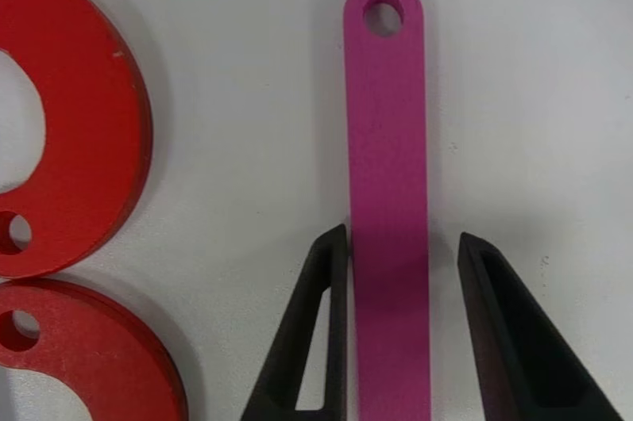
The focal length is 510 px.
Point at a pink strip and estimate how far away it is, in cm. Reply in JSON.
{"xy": [387, 103], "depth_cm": 11.6}
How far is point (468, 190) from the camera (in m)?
0.127
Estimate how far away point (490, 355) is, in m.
0.092
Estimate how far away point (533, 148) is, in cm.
12.6
